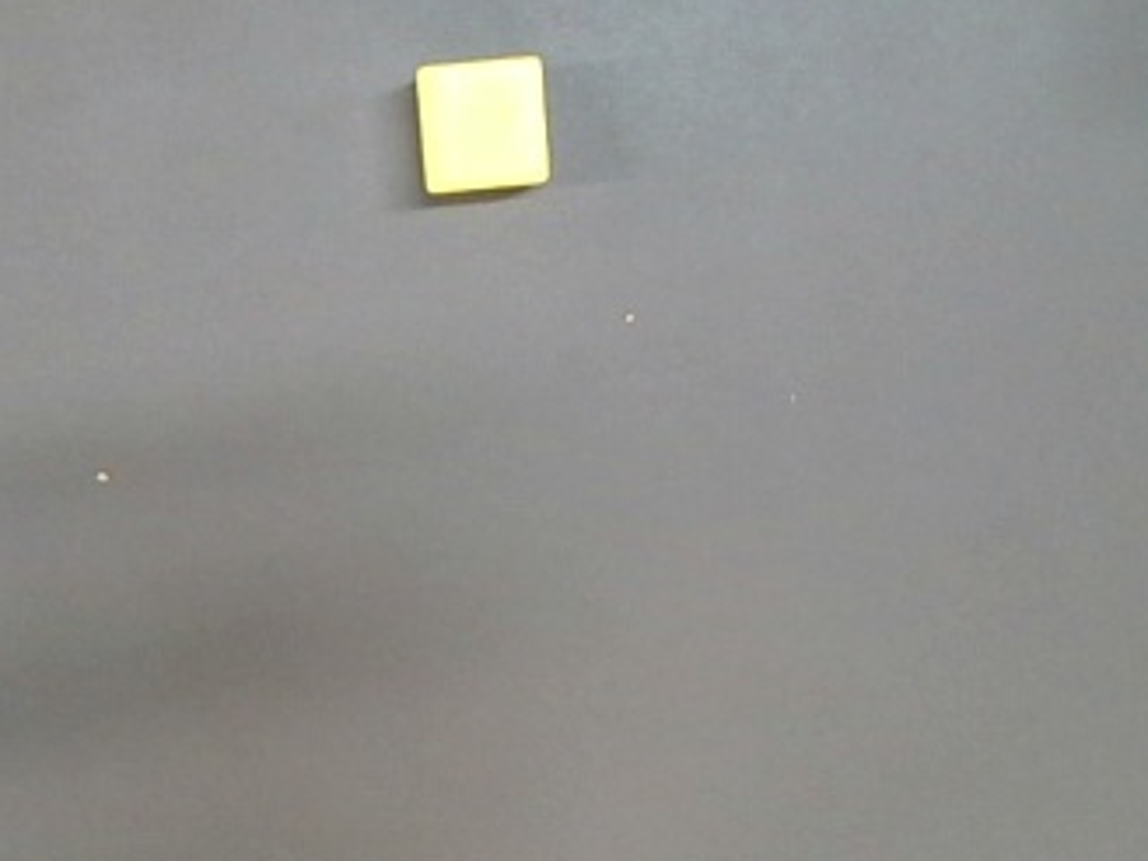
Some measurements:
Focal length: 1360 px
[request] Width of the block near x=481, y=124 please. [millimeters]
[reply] 51mm
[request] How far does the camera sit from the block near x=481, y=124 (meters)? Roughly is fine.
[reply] 0.53m
